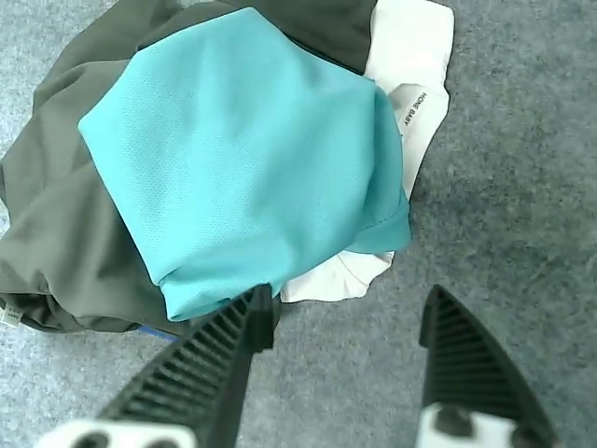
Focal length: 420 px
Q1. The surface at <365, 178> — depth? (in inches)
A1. 8.3

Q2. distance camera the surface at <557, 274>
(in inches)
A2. 10.6

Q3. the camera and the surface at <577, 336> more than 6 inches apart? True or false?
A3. True

